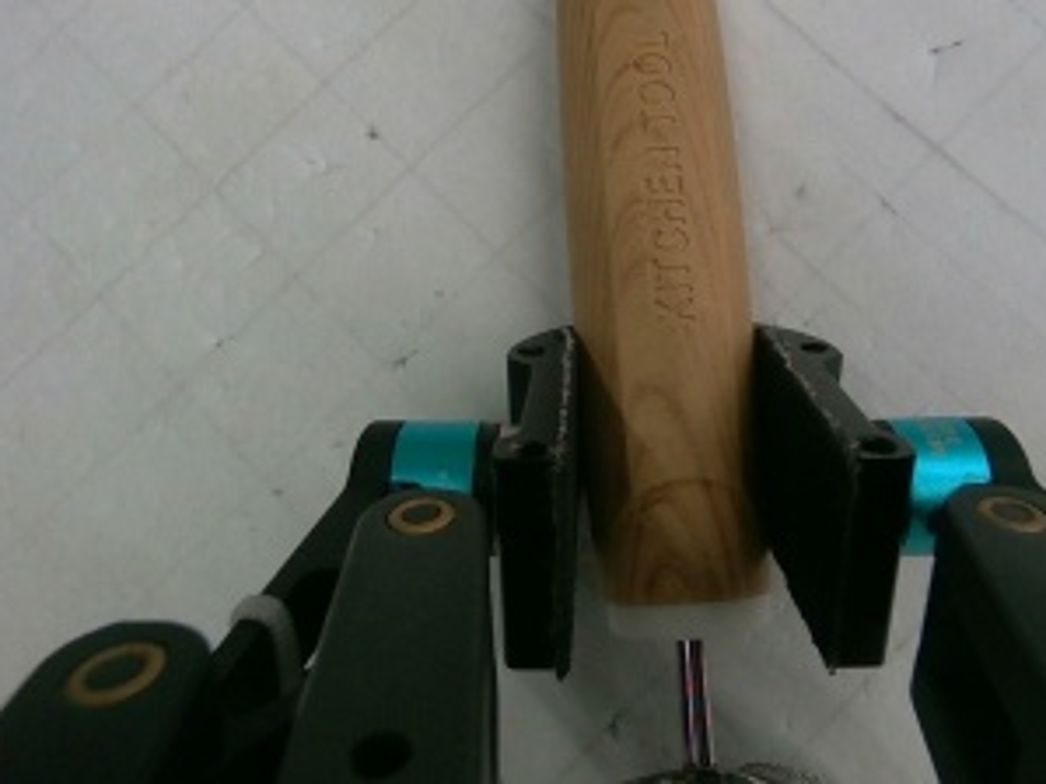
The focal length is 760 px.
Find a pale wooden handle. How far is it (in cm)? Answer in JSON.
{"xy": [662, 316], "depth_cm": 8.6}
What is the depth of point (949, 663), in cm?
6.7
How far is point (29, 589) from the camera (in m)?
0.107
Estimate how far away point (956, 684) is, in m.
0.066
